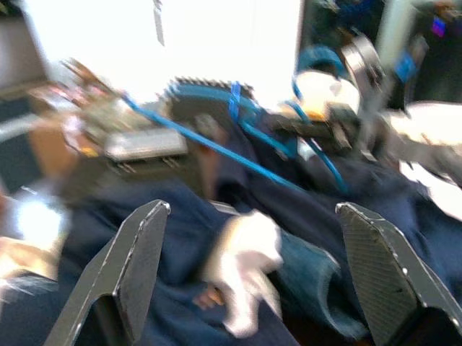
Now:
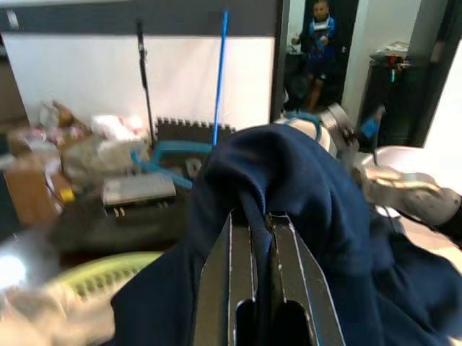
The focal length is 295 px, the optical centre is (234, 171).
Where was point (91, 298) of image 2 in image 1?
hidden
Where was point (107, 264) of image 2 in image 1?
hidden
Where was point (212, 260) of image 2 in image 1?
on the gripper
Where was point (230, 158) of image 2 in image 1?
on the gripper
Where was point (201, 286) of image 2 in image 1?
on the gripper
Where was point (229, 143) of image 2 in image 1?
on the gripper
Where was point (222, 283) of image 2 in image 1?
on the gripper
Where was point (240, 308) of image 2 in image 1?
on the gripper
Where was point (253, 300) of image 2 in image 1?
on the gripper
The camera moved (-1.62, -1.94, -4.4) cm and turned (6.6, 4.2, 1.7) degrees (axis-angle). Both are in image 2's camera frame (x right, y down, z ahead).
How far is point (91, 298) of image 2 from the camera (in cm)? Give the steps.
Match in image 1: hidden, so can't triangulate
Depth by eye ≈ 37.5 cm
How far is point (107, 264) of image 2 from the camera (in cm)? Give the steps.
Match in image 1: hidden, so can't triangulate
Depth by eye ≈ 40.1 cm
